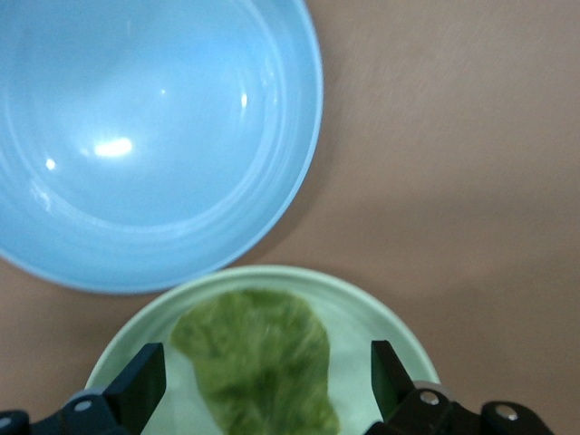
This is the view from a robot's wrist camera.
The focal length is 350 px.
Query: the depth at the green plate @ (385, 313)?
Result: ~17.7 centimeters
Query: Kindly provide the distance between pixel (548, 29) and the lettuce @ (259, 359).
Result: ~24.5 centimeters
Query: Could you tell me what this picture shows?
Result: A robot gripper's two dark fingers reach in over a pale green plate holding a leafy green item, with a blue dish beside it on a brown surface.
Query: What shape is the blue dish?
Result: It is round, with a smooth curved rim.
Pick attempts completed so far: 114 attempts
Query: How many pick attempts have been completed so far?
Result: So far, 114 pick attempts have been completed.
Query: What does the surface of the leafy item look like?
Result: It looks wrinkled and mottled, with lighter and darker patches.
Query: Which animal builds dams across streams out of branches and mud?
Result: Beavers build dams out of branches and mud.
